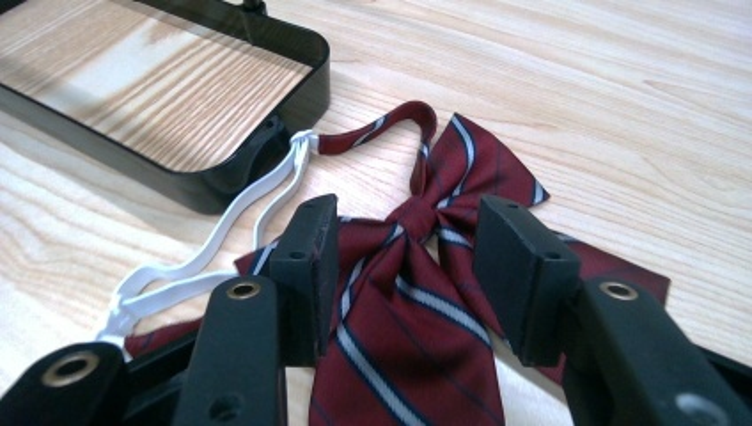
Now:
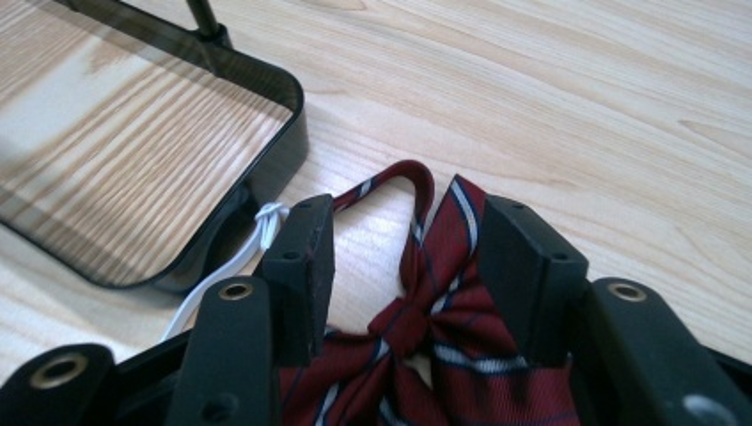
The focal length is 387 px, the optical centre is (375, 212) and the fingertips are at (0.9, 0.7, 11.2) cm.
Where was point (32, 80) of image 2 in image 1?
[103, 49]
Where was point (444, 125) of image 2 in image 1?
[443, 84]
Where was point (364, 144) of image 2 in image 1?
[377, 98]
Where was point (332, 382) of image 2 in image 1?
[358, 259]
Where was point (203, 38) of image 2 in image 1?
[246, 9]
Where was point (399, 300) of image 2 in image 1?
[411, 199]
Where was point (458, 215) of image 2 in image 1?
[458, 140]
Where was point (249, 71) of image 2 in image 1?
[282, 39]
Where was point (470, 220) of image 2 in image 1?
[468, 144]
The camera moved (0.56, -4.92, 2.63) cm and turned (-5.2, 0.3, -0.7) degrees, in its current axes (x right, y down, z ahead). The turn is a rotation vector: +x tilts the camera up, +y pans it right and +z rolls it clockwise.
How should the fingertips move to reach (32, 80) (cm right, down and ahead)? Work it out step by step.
In image 1: (103, 49)
Lens distortion: small
Without the rotation = (103, 49) rotated by (5.2, -0.3, 0.7) degrees = (90, 2)
Shift in y = 2 − 80 = -78 px
Pixels from centre = 2 − 212 = -210 px
Depth = (focal length × move down − pixels from centre × move ahead) / shift = (387 × (-4.92) − (-210) × 2.63) / (-78) = (-1904.04 − (-552.3)) / (-78) = -1351.74 / (-78) = 17.3 cm
Right of the camera ≈ -15.5 cm
Down from the camera ≈ -6.0 cm
From the fingertips = (right, down, depth) − fingertips = (-15.5, -6.0, 17.3) − (0.9, 0.7, 11.2) = (-16.4, -6.7, 6.1) cm
If I closed now, would that point be between the fingertips? no
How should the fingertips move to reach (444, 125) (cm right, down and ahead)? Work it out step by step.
In image 1: (443, 84)
Lens distortion: small
Without the rotation = (443, 84) rotated by (5.2, -0.3, 0.7) degrees = (445, 45)
Shift in y = 45 − 125 = -80 px
Pixels from centre = 45 − 212 = -167 px
Depth = (focal length × move down − pixels from centre × move ahead) / shift = (387 × (-4.92) − (-167) × 2.63) / (-80) = (-1904.04 − (-439.21)) / (-80) = -1464.83 / (-80) = 18.3 cm
Right of the camera = (x − centre x) × depth / focal length = (444 − 375) × 18.3 / 387 = 3.3 cm
Down from the camera = (y − centre y) × depth / focal length = (125 − 212) × 18.3 / 387 = -4.1 cm
From the fingertips = (right, down, depth) − fingertips = (3.3, -4.1, 18.3) − (0.9, 0.7, 11.2) = (2.4, -4.8, 7.1) cm
If I closed now, would that point be between the fingertips? no
